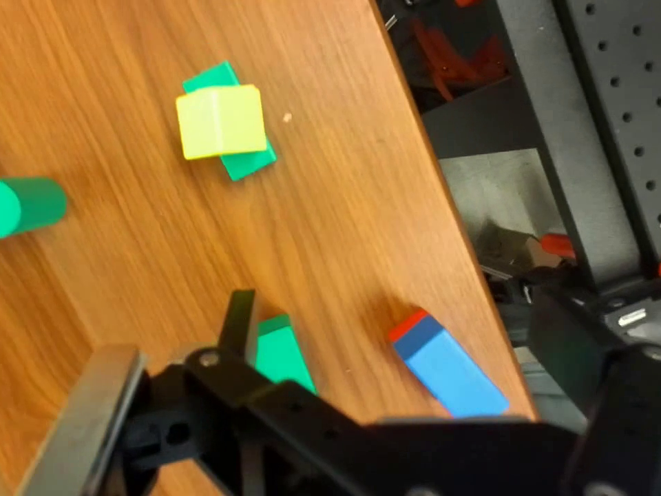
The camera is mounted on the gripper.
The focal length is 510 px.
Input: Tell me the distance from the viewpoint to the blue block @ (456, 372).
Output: Approximately 11.9 in.
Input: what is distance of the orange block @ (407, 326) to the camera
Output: Approximately 12.8 in.
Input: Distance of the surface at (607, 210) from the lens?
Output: Approximately 14.9 in.
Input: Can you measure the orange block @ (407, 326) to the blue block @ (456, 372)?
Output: Approximately 1.6 in.
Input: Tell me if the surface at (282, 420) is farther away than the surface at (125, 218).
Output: Nope.
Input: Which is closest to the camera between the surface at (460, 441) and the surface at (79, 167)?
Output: The surface at (460, 441).
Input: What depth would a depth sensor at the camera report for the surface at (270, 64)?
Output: Approximately 12.1 in.
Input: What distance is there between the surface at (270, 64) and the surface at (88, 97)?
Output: Approximately 4.4 in.
